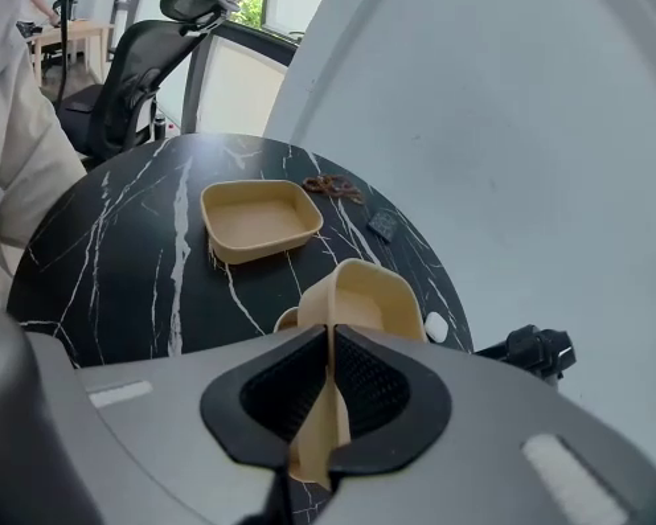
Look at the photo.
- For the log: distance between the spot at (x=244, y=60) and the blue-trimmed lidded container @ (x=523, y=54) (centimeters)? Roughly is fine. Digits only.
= No blue-trimmed lidded container in view
- Point to a tan container, then give the depth in centimeters.
= (x=372, y=296), 15cm
- distance from camera to the spot at (x=439, y=200) (centimeters)? Roughly is fine. Digits only.
= 48
